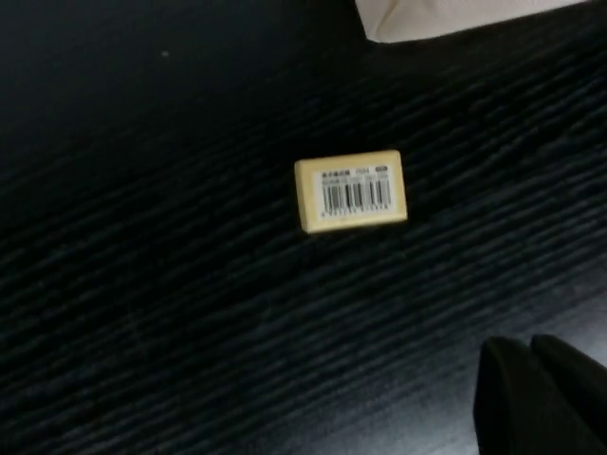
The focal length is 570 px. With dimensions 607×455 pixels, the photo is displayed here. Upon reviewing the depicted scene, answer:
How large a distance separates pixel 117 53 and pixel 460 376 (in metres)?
0.17

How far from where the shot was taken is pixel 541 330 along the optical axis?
0.23m

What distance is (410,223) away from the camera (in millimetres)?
219

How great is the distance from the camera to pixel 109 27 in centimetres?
20.2

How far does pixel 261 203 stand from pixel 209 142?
2.9cm

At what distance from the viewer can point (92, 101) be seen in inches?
7.94

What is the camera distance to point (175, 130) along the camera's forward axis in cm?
20.6

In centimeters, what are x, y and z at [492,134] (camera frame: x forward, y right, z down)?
(22.3, 7.5, -3.9)

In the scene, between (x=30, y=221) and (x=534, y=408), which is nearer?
(x=534, y=408)

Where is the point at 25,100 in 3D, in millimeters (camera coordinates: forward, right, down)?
(198, -94, -46)

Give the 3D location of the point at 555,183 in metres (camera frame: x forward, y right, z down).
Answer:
(0.227, 0.101, -0.020)

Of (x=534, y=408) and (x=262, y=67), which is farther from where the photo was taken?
(x=262, y=67)

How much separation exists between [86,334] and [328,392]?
0.09 meters

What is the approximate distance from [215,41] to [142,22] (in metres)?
0.03

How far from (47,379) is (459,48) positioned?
0.19m

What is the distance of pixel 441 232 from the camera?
8.70 inches

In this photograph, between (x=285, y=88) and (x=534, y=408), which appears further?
(x=285, y=88)

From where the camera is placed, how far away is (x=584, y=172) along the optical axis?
22.9 cm

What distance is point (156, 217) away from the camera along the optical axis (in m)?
0.21

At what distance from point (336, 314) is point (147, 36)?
0.398 ft

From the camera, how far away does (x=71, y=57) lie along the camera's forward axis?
20.0 cm
